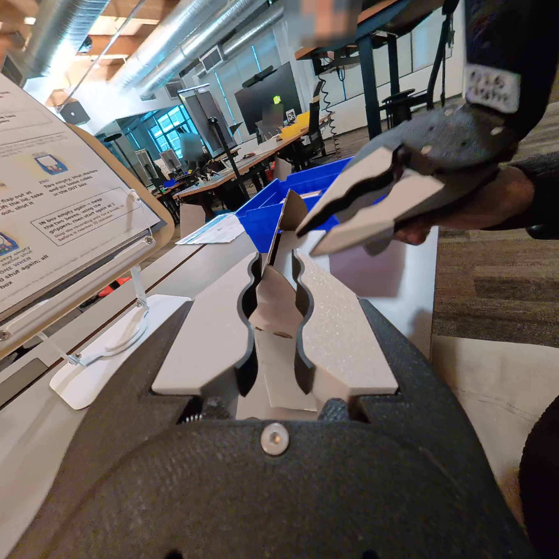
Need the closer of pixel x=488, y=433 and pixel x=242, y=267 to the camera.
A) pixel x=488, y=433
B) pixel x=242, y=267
B) pixel x=242, y=267

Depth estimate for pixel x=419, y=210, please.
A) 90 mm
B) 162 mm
B) 162 mm

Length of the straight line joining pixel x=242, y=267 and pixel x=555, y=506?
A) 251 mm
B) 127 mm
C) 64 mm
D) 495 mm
A) 251 mm

